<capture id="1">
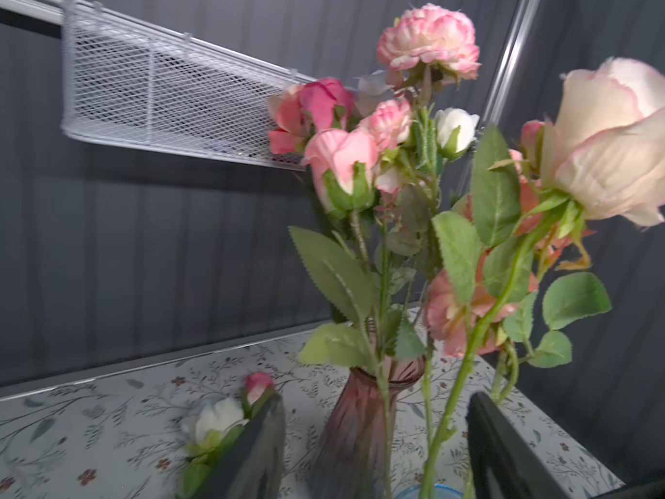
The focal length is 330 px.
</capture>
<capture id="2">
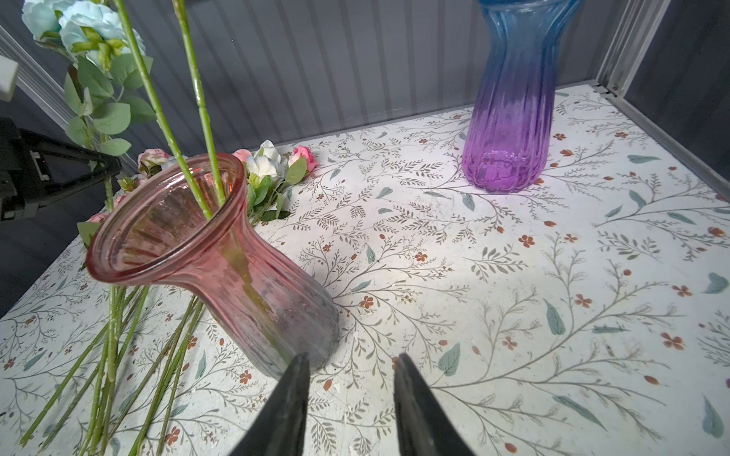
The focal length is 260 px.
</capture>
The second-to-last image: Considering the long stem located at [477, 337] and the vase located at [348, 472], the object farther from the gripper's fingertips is the vase.
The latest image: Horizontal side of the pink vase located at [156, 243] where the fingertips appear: right
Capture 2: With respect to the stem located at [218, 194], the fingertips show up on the right side of the frame.
